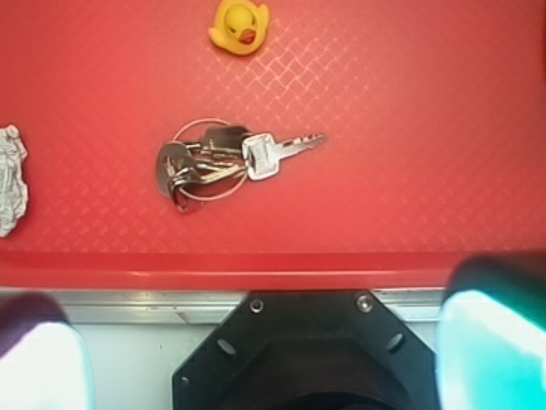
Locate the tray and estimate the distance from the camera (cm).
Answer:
<412, 87>, 28.9 centimetres
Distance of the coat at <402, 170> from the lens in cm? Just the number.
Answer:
No coat visible
